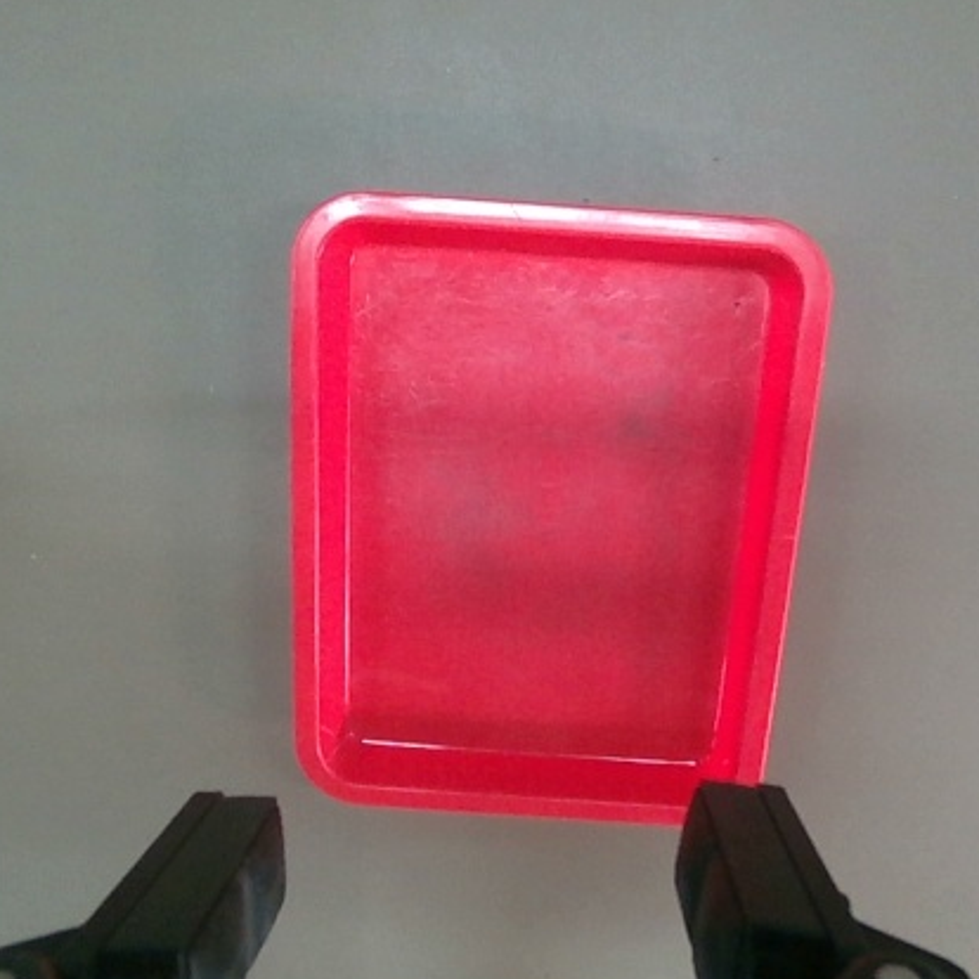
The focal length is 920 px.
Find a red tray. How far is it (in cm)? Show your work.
Pixel: (554, 407)
Edge pixels: (524, 811), (565, 210)
Span in the image = √((565 - 524)² + (811 - 210)²) = 602 px
Actual span ≈ 32.8 cm
Depth = focal length · actual span / span in the image = 920 · 32.8 / 602 = 50.1 cm
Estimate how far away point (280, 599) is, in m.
0.524
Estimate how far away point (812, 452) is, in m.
0.494
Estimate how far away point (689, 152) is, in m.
0.455
